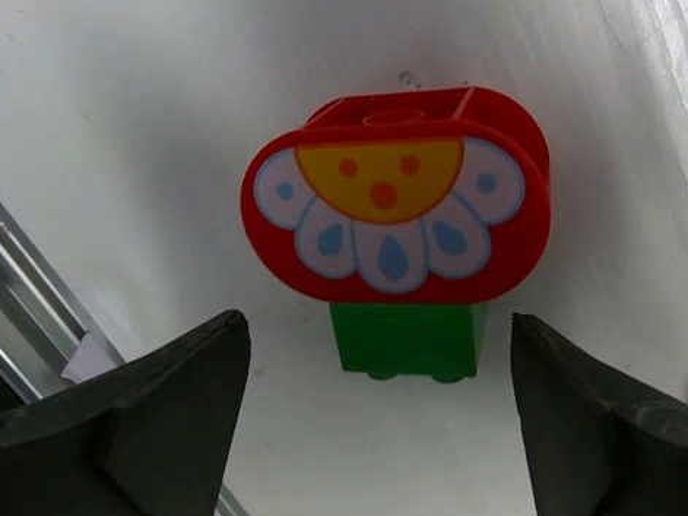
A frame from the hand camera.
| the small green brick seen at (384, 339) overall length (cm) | 3.2 |
